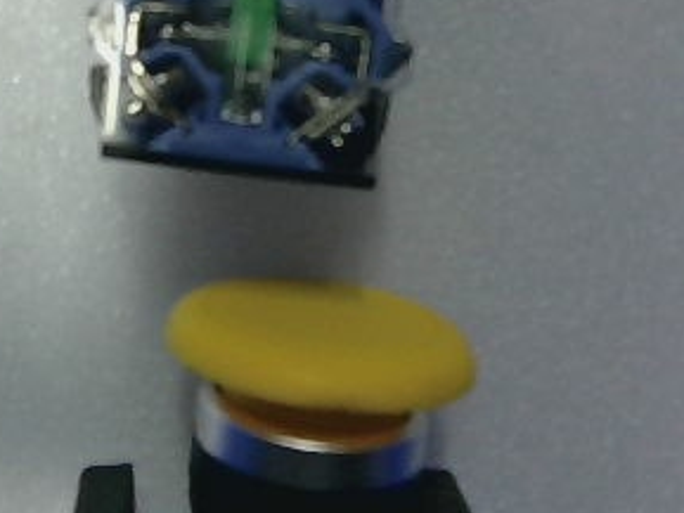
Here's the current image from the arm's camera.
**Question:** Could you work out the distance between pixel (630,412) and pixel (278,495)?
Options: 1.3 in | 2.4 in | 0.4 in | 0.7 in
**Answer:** 2.4 in

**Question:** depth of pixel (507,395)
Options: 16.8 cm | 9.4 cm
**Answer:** 16.8 cm

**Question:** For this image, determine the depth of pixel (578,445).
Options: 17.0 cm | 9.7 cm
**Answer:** 17.0 cm

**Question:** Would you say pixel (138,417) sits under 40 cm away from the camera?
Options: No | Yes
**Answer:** Yes

